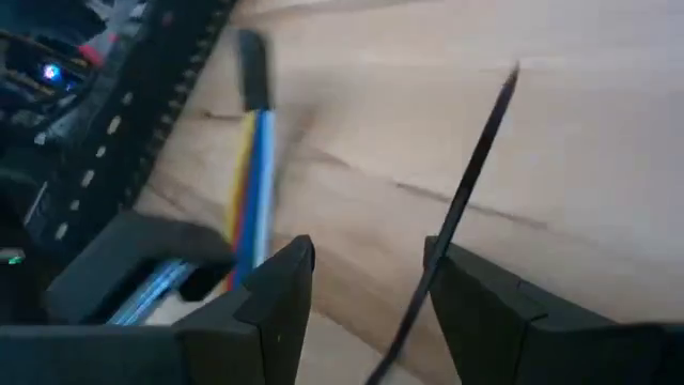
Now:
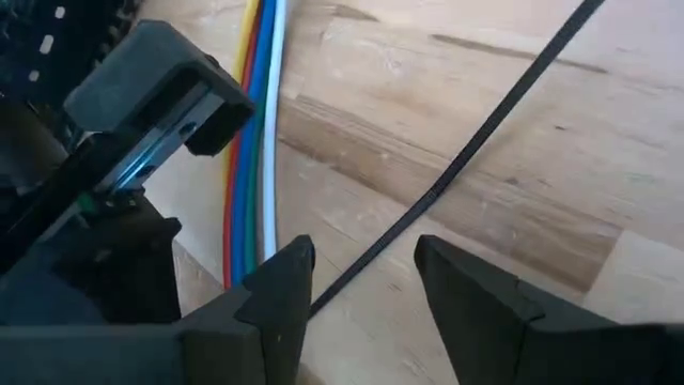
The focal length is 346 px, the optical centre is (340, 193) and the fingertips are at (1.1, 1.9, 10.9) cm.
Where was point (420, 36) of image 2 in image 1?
[386, 184]
